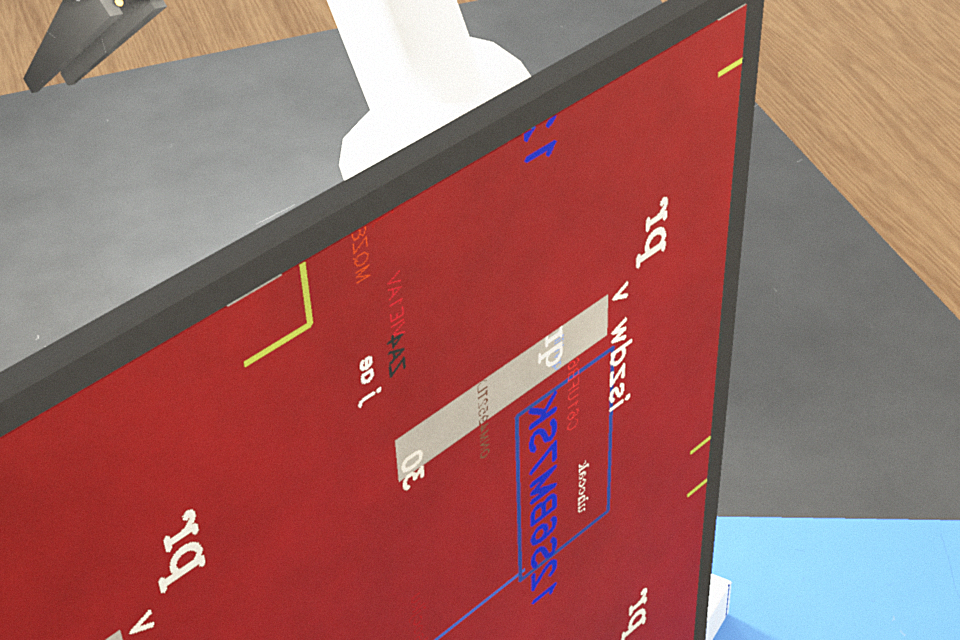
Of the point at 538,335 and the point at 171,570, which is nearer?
the point at 171,570

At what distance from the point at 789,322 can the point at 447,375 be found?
2.152ft

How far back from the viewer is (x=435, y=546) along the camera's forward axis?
0.456 meters

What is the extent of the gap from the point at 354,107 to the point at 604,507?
0.791m

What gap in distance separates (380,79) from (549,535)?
1.517 feet

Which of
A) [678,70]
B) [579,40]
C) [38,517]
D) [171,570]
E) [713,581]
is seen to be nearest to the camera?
[38,517]

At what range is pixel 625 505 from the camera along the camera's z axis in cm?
53.0

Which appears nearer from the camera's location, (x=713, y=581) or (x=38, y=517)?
(x=38, y=517)

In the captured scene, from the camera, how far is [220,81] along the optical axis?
1.301 metres

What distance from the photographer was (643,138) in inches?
17.29

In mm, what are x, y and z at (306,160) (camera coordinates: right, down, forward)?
(-132, -121, 1207)

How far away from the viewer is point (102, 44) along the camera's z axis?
106.9 centimetres

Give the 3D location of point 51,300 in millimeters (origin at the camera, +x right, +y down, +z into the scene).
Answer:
(-292, -13, 1085)

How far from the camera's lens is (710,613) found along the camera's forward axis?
82.3 centimetres

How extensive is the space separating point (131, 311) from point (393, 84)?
58.9 centimetres

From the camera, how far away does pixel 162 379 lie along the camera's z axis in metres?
0.345

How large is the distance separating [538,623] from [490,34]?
0.891 metres

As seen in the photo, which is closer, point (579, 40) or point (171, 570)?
point (171, 570)

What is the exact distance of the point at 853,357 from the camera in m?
1.014

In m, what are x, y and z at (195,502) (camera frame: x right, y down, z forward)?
(-0.066, 0.043, 0.371)

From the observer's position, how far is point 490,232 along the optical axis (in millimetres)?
407

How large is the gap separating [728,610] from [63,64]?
555 mm

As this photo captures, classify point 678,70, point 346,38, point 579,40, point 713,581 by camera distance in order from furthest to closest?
point 579,40 > point 346,38 > point 713,581 > point 678,70
